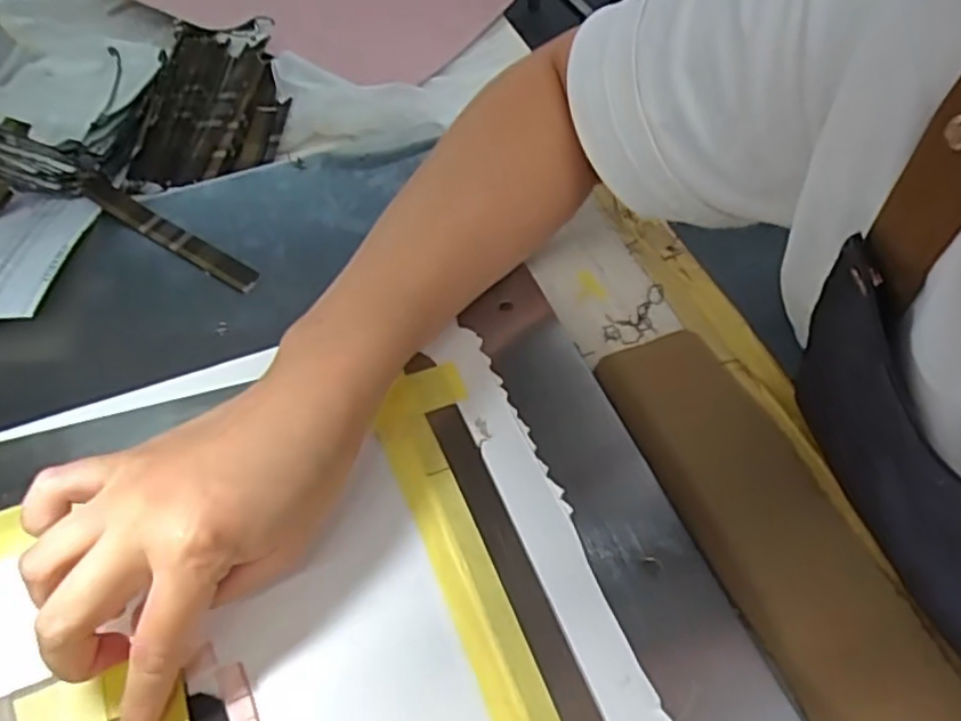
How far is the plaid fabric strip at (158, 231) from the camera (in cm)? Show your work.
Endpoints: (79, 178), (253, 288)
Actual size ≈ 12.4 cm
Size in the image = √((253 − 79)² + (288 − 178)²) = 206 px
Focal length ≈ 720 px
Depth = focal length × actual size / size in the image = 720 × 12.4 / 206 = 43.3 cm
